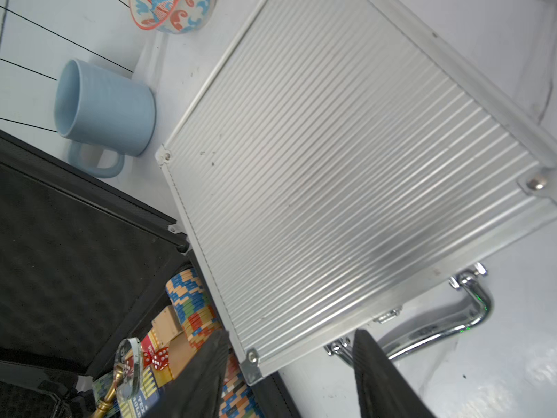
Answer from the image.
Looking at the image, how far left or right of the fingertips is the handle seen at (110, 175), in meters? Roughly is fine. left: 0.27 metres
The patterned bowl seen at (173, 16) — how much sideways and how much up or down to line up, in meters? Roughly is fine. left: 0.13 metres and up: 0.15 metres
Tell me whether the blue mug seen at (103, 105) is left or right of the end effector. left
Please estimate how far the handle seen at (110, 175) lies ahead of the gripper tips along its pointing axis. Report lengths in meters. Roughly is fine. roughly 0.27 metres
Is the blue mug seen at (103, 105) still farther away than 0.61 metres along the line the tool tip is pointing? no
